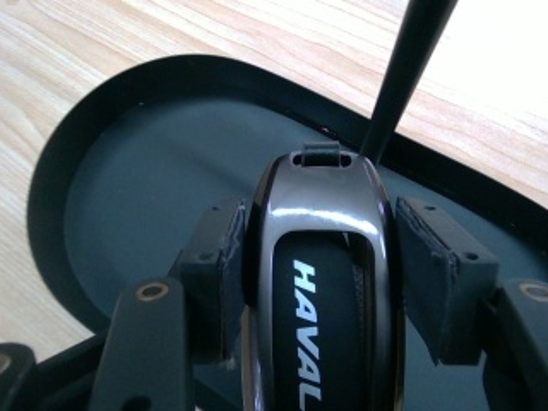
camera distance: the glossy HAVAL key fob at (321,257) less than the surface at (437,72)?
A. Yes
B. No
A
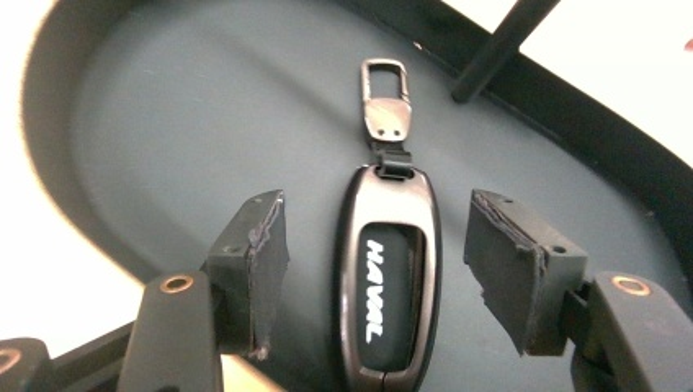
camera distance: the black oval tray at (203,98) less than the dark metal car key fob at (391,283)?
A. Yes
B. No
B
